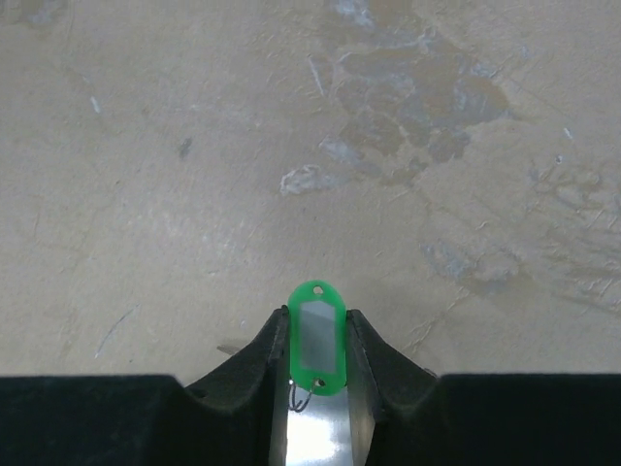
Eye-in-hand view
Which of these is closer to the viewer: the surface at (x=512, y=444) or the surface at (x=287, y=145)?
the surface at (x=512, y=444)

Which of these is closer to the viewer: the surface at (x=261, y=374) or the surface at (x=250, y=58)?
the surface at (x=261, y=374)

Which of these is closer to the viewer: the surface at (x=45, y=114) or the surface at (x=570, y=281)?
the surface at (x=570, y=281)

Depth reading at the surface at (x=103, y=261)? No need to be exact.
22 cm

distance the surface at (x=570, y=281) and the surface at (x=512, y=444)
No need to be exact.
19 cm

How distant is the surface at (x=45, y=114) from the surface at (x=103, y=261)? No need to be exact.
8 cm

